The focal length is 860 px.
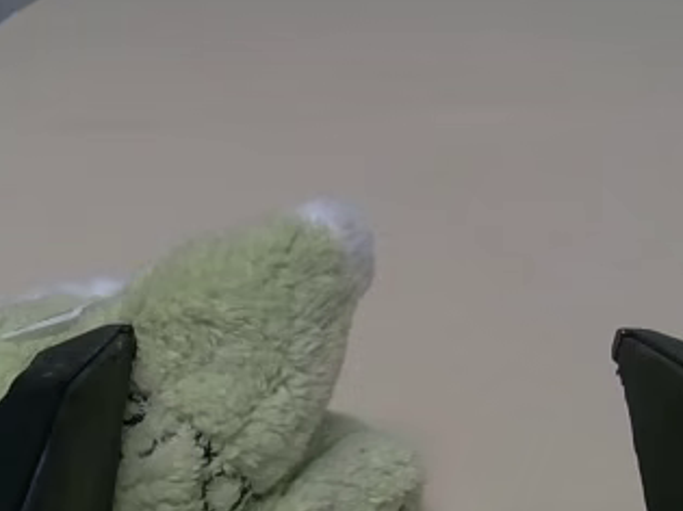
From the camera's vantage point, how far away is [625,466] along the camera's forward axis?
0.594 feet

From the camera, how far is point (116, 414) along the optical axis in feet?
0.383

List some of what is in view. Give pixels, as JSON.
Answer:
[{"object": "towel", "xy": [233, 392]}]

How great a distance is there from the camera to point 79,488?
9.8 centimetres

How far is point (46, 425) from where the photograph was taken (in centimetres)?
9.0

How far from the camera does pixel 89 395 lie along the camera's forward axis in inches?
4.13

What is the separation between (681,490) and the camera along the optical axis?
0.104 metres

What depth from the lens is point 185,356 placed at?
13.1cm
